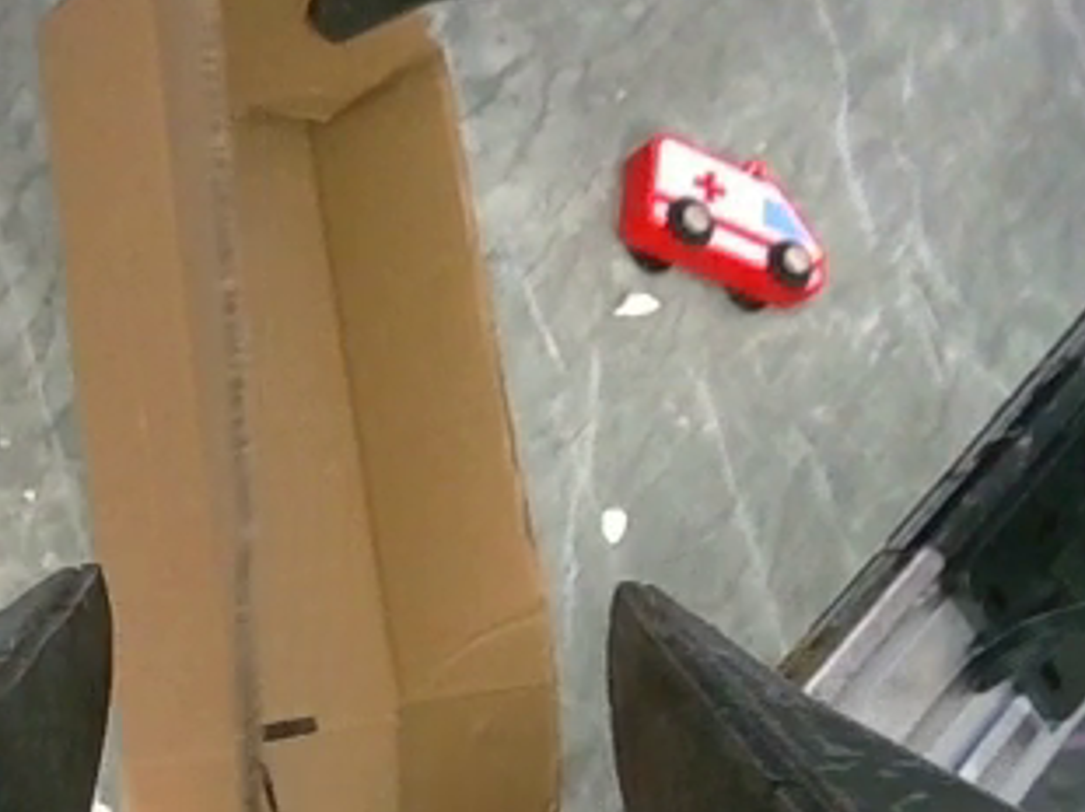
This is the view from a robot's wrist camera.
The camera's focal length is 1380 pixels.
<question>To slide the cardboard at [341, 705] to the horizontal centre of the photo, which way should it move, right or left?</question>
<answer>Right</answer>
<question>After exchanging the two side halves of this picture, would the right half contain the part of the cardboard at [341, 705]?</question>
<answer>Yes</answer>
